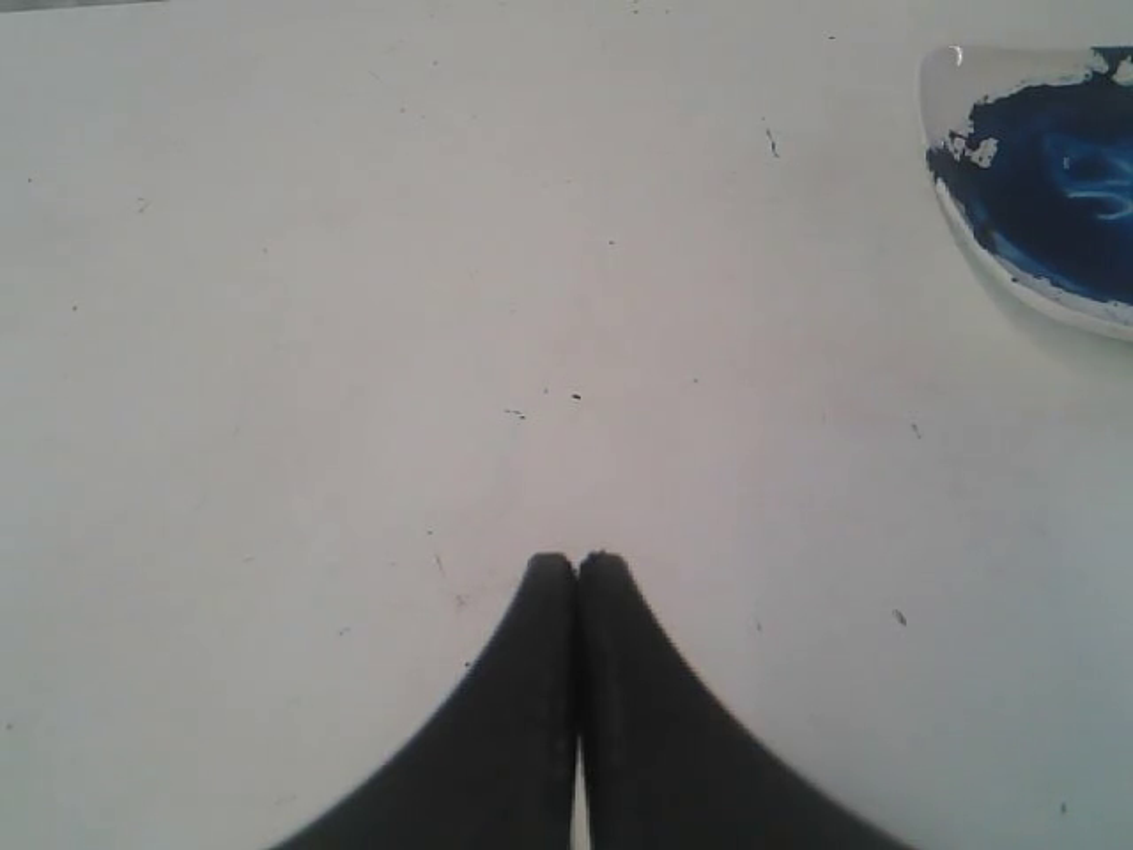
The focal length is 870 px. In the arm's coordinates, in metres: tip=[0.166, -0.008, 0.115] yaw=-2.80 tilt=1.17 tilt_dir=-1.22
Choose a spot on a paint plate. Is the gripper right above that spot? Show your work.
Paint plate: pixel (1020, 293)
Where the gripper would land: below the picture
Error right in the picture ≈ 0.166 m
Error up in the picture ≈ 0.196 m
Picture right, in the arm's axes = (cos(yaw), sin(yaw)) = (cos(-2.80), sin(-2.80)) = (-0.942, -0.335)
Picture up, in the arm's axes = (-sin(yaw), cos(yaw)) = (0.335, -0.942)
Move = error right × picture right + error up × picture up = 0.166 × (-0.942, -0.335) + 0.196 × (0.335, -0.942) = (-0.091, -0.240) m
New position = tip + move = (0.166, -0.008) + (-0.091, -0.240) = (0.075, -0.248) m
Length of the move = √((-0.091)² + (-0.240)²) = 0.257 m
Lined up (within 0.02 m)? 0.257 ≥ 0.02, so no
